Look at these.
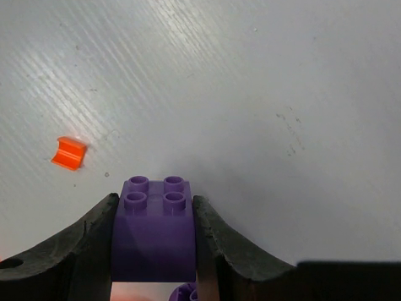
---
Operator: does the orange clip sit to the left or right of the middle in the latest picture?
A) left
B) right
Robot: A
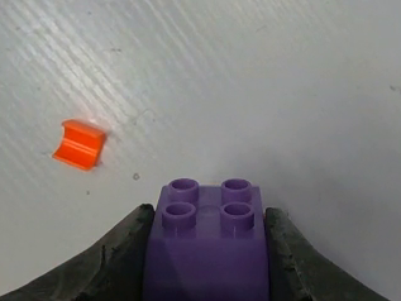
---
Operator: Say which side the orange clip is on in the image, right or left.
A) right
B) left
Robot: B
